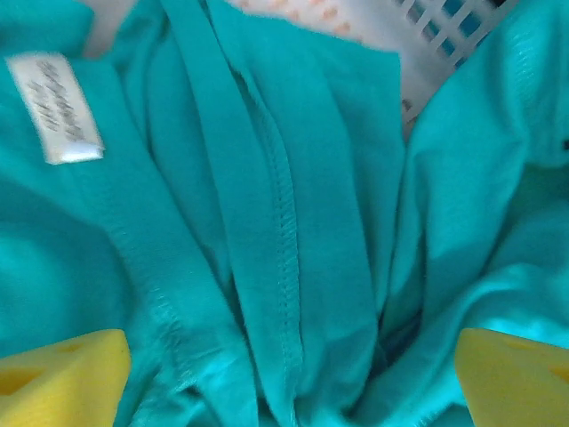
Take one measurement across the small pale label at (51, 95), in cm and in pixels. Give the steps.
Actual size ~ 4.1 cm
Endpoints: (34, 53), (78, 161)
Size in pixels = sqrt((78 - 34)**2 + (161 - 53)**2) = 117 px
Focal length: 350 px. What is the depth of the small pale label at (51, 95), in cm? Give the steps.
Depth = focal length * actual size / size in pixels = 350 * 4.1 / 117 = 12.3 cm
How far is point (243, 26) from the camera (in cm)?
13.6
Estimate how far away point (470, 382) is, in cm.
8.7
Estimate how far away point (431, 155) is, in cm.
14.1
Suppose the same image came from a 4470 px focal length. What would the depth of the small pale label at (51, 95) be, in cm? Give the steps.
Depth = focal length * actual size / size in pixels = 4470 * 4.1 / 117 = 156.6 cm
